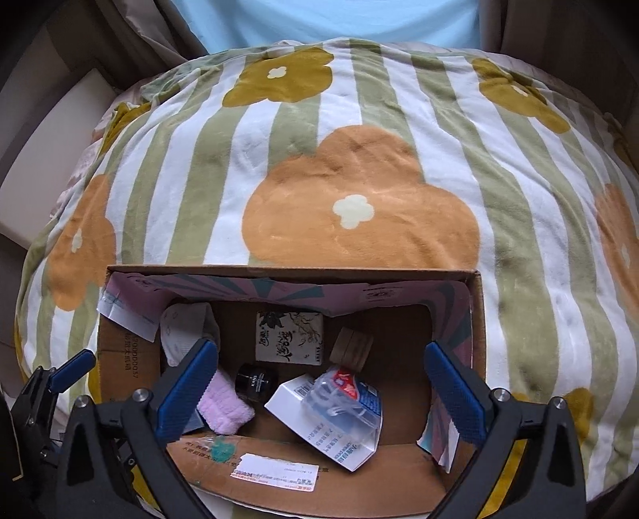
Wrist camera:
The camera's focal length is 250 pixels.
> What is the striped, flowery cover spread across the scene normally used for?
It is normally used as bedding, to cover a bed or keep someone warm.
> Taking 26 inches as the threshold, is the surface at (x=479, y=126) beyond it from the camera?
no
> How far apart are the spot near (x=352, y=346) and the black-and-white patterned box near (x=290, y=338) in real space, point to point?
Just about 2.1 inches.
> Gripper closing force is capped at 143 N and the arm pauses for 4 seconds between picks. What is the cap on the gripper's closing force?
The gripper's closing force is capped at 143 N.
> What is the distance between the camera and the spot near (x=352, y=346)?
It's roughly 7.4 inches from the lens.
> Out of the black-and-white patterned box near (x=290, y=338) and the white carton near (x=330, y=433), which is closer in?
The white carton, it seems.
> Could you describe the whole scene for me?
An open cardboard box holding several small items, including little cartons, a black lidded container and a pink fluffy item, sits on a green-and-white striped cover with large orange and mustard flowers. Two black gripper arms with blue pads reach in from the bottom of the view on either side of the box.
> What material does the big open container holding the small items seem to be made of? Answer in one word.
Cardboard
